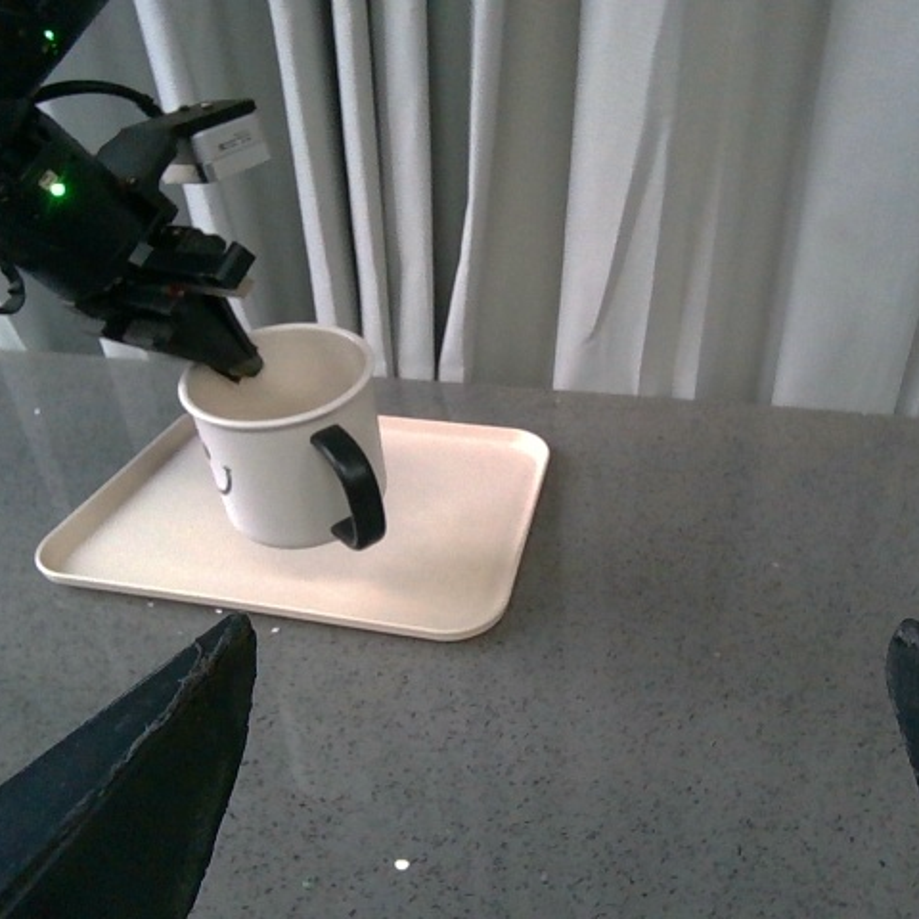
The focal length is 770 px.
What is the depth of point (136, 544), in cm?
49.4
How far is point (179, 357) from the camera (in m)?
0.377
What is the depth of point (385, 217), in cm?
62.5
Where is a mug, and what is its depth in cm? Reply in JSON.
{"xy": [290, 435], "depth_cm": 36.9}
